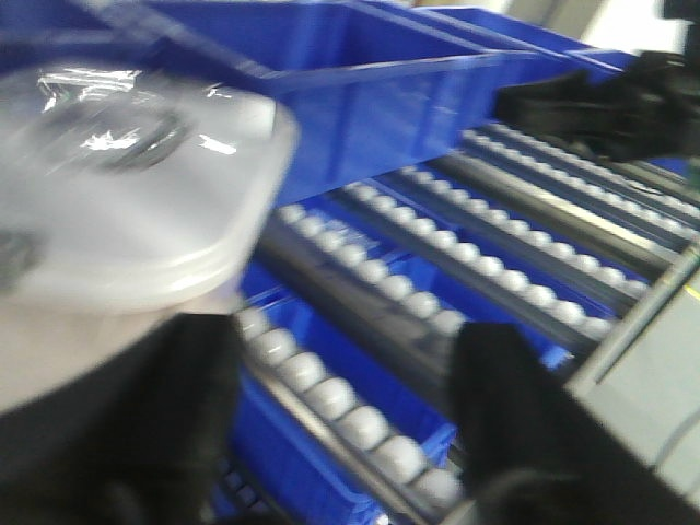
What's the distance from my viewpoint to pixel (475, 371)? 0.103 m
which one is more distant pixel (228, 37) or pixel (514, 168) Pixel (514, 168)
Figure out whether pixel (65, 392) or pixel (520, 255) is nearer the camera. Pixel (65, 392)
